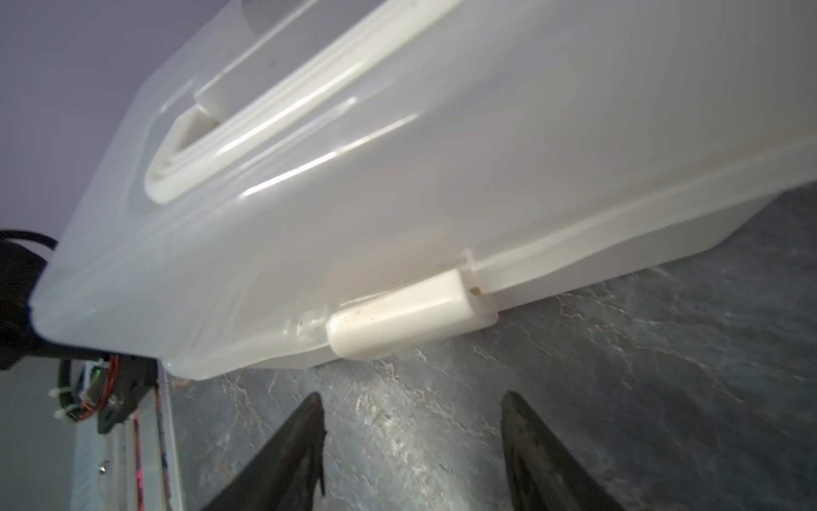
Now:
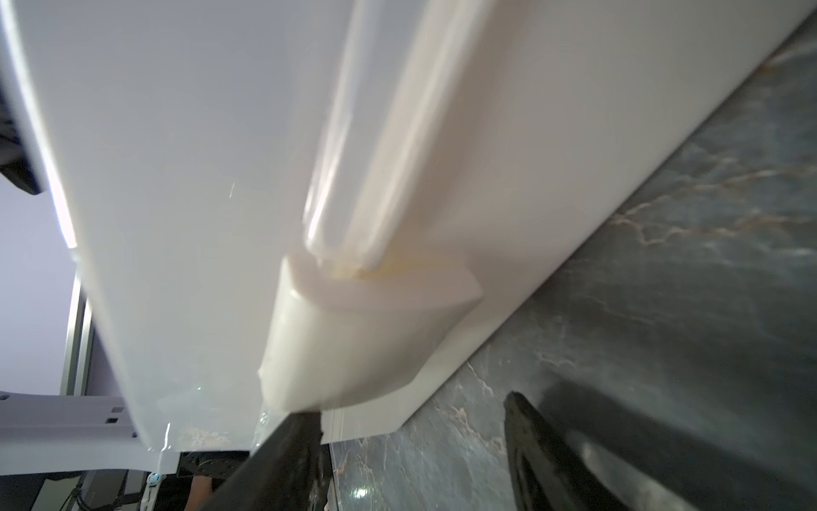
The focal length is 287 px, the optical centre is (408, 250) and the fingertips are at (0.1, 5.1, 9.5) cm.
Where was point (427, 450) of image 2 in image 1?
[338, 386]
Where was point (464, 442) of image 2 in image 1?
[385, 387]
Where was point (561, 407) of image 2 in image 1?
[478, 383]
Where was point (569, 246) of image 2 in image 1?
[531, 297]
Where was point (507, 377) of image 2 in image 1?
[442, 354]
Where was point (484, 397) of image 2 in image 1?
[416, 361]
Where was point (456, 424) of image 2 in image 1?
[380, 373]
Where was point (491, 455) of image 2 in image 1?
[410, 400]
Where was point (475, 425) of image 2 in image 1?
[401, 378]
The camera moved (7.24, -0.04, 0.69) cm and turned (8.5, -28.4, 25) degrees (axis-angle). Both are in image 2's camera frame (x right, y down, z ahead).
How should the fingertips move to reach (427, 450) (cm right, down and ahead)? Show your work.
In image 1: (338, 386)
Lens distortion: small
Without the rotation = (338, 386) rotated by (-8.5, 28.4, -25) degrees = (565, 439)
Parallax in x = 565 - 427 = 138 px
Pixels from centre = 565 - 408 = 157 px
Depth = (focal length * move right - pixels from centre * move ahead) / parallax = (287 * 7.24 - 157 * 0.69) / 138 = (2077.88 - 108.33) / 138 = 1969.55 / 138 = 14.3 cm
Right of the camera ≈ 0.9 cm
Down from the camera ≈ 9.3 cm
Offset = (right, down, depth) - fingertips = (0.9, 9.3, 14.3) - (0.1, 5.1, 9.5) = (0.8, 4.2, 4.8) cm
Between the fingers? no
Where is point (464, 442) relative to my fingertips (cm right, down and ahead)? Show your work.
In image 1: (385, 387)
Lens distortion: small
Without the rotation = (385, 387) rotated by (-8.5, 28.4, -25) degrees = (627, 430)
Parallax in x = 627 - 464 = 163 px
Pixels from centre = 627 - 408 = 219 px
Depth = (focal length * move right - pixels from centre * move ahead) / parallax = (287 * 7.24 - 219 * 0.69) / 163 = (2077.88 - 151.11) / 163 = 1926.77 / 163 = 11.8 cm
Right of the camera ≈ 2.3 cm
Down from the camera ≈ 7.4 cm
Offset = (right, down, depth) - fingertips = (2.3, 7.4, 11.8) - (0.1, 5.1, 9.5) = (2.2, 2.3, 2.3) cm
Between the fingers? no
